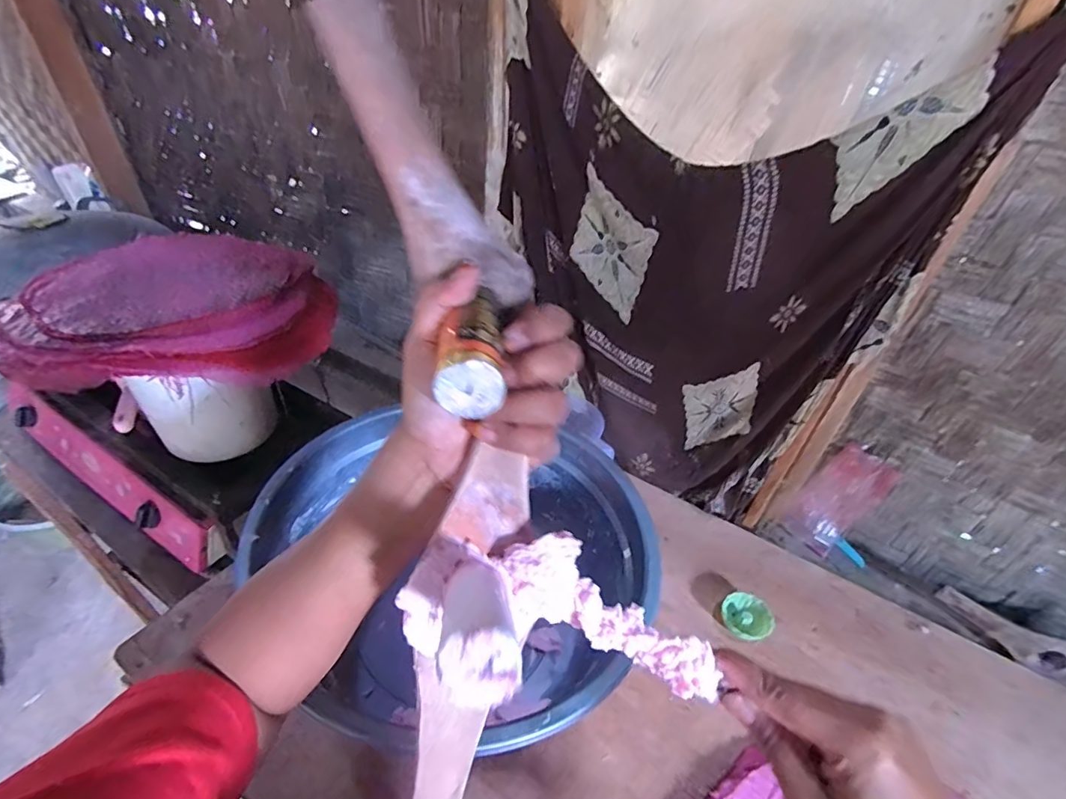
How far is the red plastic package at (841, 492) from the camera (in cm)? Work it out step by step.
Opposite edges: (797, 537), (878, 457)
Actual span ≈ 18.2 cm
Apparent span = √((878 - 797)² + (537 - 457)²) = 114 px
Focal length ≈ 520 px
Depth = focal length · actual span / apparent span = 520 · 18.2 / 114 = 83.0 cm
